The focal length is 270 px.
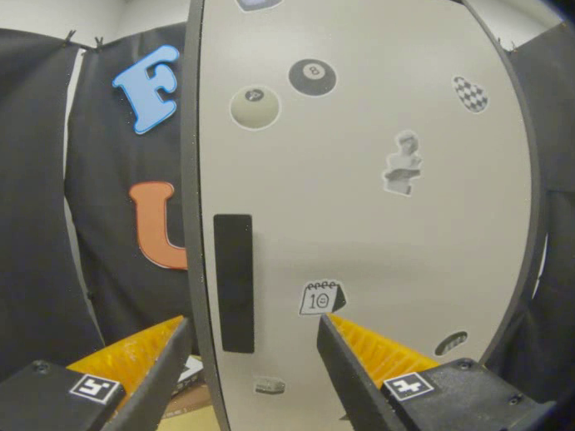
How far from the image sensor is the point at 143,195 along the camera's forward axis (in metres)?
0.80

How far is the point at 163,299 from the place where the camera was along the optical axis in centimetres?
83.3

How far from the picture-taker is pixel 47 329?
0.59 meters

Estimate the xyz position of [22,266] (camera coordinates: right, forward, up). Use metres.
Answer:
(-0.879, 0.547, -0.206)

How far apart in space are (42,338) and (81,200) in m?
0.66

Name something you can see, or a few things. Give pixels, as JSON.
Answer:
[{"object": "shoe cabinet", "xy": [370, 228]}, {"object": "black vertical handle", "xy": [234, 284]}]

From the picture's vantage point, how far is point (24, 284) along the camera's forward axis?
1.778ft

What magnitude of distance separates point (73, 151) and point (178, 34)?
26.72 inches

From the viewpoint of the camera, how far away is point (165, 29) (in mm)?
736

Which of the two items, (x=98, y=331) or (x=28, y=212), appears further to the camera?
(x=98, y=331)

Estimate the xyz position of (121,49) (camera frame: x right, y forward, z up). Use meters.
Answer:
(-0.654, 0.743, 0.817)

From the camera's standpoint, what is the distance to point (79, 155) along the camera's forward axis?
0.77 m

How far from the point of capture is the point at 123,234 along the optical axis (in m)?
0.81

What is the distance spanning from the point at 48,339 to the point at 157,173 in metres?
0.87

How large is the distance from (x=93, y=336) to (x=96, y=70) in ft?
4.29

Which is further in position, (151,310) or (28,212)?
(151,310)

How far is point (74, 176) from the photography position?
2.532ft
